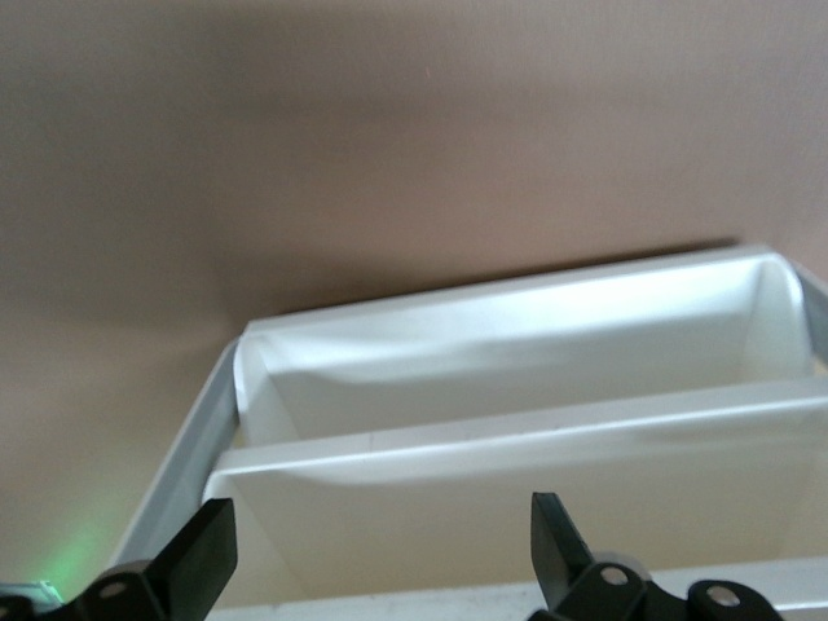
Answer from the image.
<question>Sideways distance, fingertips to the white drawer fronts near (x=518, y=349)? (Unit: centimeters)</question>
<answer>Right by 6.0 centimeters</answer>
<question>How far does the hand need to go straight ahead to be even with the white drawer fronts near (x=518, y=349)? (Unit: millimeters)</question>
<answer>About 89 millimeters</answer>
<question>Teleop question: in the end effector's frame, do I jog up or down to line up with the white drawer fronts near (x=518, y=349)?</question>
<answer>Up</answer>
